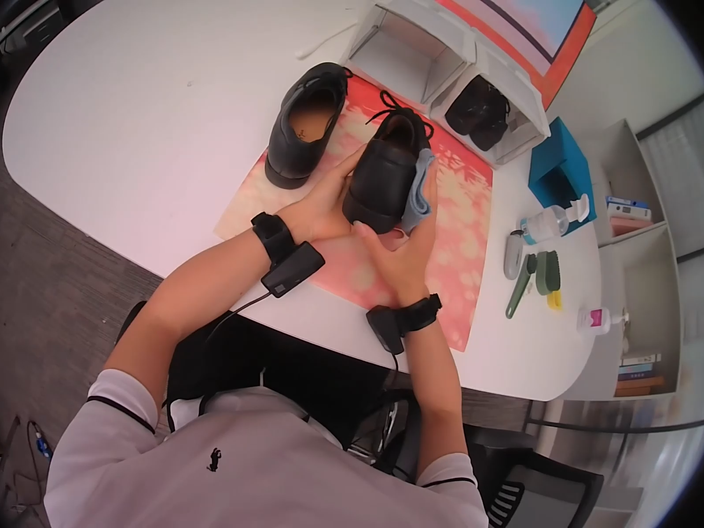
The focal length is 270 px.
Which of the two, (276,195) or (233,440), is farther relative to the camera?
(276,195)

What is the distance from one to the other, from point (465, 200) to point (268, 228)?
0.389 metres

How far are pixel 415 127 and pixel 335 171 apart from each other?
0.122 m

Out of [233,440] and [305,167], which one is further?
[305,167]

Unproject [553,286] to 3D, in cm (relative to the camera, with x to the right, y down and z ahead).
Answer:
(49.8, 5.5, 52.7)

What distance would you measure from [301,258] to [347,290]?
101 millimetres

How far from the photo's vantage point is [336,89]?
0.318m

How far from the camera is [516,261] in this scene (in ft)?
1.645

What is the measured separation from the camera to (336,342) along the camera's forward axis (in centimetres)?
35.3

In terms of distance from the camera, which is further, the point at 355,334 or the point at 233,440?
the point at 355,334

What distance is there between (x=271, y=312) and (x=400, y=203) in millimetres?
206

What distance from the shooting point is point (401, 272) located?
0.324m

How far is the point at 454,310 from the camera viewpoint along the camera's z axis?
0.438 m

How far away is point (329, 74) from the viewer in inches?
12.26

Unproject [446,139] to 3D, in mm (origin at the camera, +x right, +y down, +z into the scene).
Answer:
(211, -271, 520)

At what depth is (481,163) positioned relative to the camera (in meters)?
0.554

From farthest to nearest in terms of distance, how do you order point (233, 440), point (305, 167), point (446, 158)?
point (446, 158)
point (305, 167)
point (233, 440)

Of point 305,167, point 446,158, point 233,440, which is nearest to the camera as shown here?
point 233,440

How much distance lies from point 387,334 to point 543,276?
18.66 inches

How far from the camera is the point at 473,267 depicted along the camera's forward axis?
468mm

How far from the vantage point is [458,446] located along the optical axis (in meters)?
0.299

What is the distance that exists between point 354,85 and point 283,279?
16.73 inches

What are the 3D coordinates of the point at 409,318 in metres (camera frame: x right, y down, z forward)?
(0.077, 0.072, 0.348)
